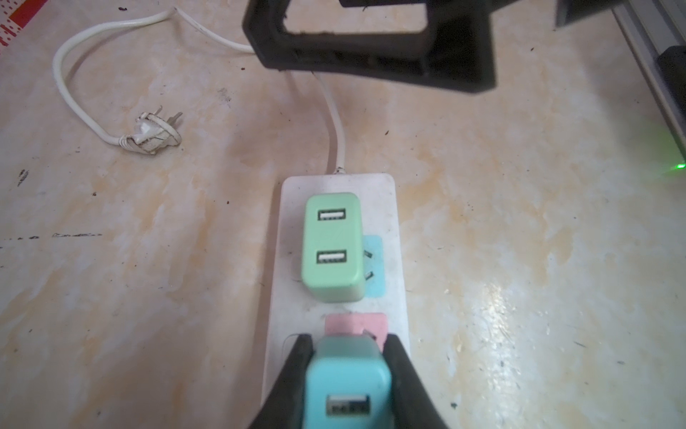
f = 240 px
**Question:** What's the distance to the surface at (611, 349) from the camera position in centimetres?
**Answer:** ~14.5 cm

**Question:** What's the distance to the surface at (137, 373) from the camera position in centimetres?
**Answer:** ~15.5 cm

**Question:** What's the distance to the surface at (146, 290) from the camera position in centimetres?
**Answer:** ~17.4 cm

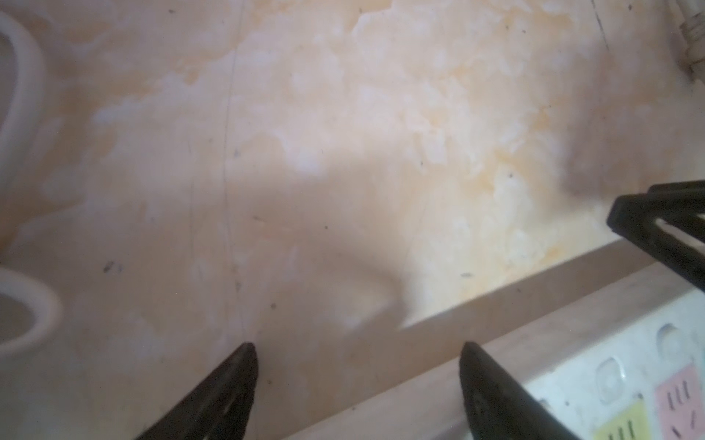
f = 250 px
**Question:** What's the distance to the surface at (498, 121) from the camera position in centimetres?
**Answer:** ~13.6 cm

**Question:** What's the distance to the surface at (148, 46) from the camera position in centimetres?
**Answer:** ~9.3 cm

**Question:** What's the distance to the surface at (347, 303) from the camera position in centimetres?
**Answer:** ~10.8 cm

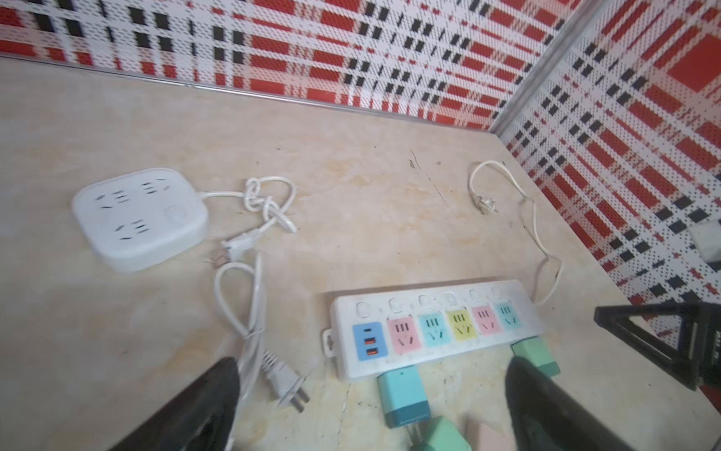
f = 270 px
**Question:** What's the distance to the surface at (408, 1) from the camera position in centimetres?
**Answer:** ~52.1 cm

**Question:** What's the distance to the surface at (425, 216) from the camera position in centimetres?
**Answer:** ~48.1 cm

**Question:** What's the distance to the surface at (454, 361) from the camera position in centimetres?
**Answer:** ~34.2 cm

